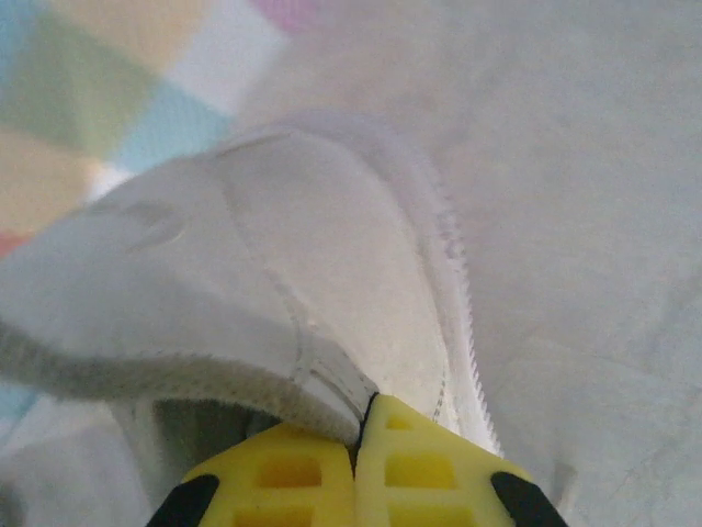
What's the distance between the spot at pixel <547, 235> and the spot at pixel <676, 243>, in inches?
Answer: From the spot at pixel <547, 235> to the spot at pixel <676, 243> it is 2.6 in.
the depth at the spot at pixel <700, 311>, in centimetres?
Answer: Measured from the camera, the spot at pixel <700, 311> is 22.7 cm away.
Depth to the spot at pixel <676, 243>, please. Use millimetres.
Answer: In this image, the depth of the spot at pixel <676, 243> is roughly 236 mm.
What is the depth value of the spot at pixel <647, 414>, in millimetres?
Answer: The estimated depth of the spot at pixel <647, 414> from the camera is 232 mm.
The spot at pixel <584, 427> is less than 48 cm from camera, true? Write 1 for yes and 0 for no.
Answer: 1
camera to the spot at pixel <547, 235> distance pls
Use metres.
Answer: The spot at pixel <547, 235> has a depth from the camera of 0.266 m.
